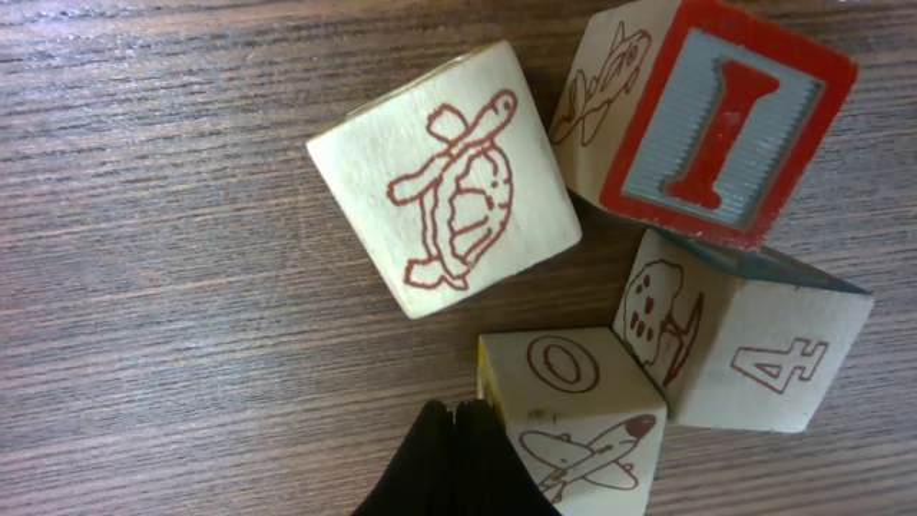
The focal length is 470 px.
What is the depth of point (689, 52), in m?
0.060
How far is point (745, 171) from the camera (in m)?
0.067
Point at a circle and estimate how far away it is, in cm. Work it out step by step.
Location: (562, 360)
Endpoints: (528, 349), (598, 379)
Apparent size = √((598 − 528)² + (379 − 349)²) = 76 px
Physical size ≈ 1.6 cm
Depth = focal length × physical size / apparent size = 470 × 1.6 / 76 = 9.9 cm
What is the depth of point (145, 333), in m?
0.098
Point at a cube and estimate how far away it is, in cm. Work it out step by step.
Location: (568, 389)
Endpoints: (505, 422), (664, 422)
Apparent size = 664 − 505 = 159 px
Physical size ≈ 3.0 cm
Depth = focal length × physical size / apparent size = 470 × 3.0 / 159 = 8.9 cm
